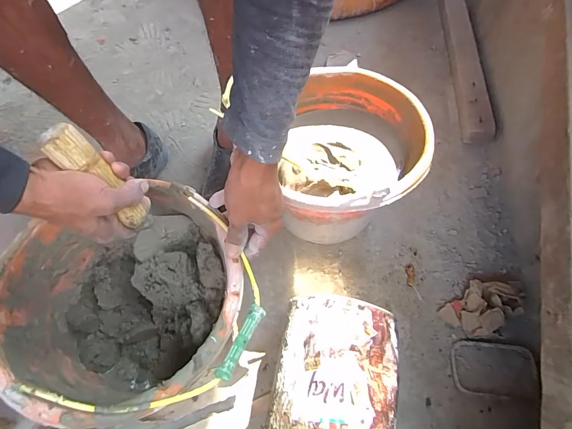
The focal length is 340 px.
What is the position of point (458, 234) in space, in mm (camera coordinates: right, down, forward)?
(318, 38, 631)

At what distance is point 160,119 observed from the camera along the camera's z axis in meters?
0.78

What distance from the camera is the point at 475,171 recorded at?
2.307 feet

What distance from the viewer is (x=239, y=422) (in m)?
0.48

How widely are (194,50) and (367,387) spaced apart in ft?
2.90

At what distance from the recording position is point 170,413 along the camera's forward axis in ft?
1.57

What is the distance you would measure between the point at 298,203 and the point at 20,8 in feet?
1.30

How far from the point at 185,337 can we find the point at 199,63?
0.71m

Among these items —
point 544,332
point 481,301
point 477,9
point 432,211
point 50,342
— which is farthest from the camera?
point 477,9

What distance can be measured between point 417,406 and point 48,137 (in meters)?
0.56

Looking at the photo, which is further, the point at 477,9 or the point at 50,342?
the point at 477,9

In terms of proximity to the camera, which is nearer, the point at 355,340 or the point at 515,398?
the point at 355,340

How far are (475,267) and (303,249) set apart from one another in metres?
0.30

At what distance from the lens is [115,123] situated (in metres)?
0.57

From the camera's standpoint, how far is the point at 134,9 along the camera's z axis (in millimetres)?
1014

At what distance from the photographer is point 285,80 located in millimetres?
296

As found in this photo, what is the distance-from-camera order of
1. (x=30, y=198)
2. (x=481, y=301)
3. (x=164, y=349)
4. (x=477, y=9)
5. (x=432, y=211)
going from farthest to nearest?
(x=477, y=9) > (x=432, y=211) > (x=481, y=301) > (x=164, y=349) > (x=30, y=198)

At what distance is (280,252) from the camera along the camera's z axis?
2.002ft

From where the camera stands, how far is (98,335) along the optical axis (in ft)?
1.54

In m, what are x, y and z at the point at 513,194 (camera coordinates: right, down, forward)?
(0.445, -0.039, 0.671)

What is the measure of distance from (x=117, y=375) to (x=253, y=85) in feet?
1.38

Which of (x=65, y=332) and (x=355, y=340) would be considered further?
(x=65, y=332)

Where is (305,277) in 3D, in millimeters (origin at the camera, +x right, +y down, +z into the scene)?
(33, 108, 588)
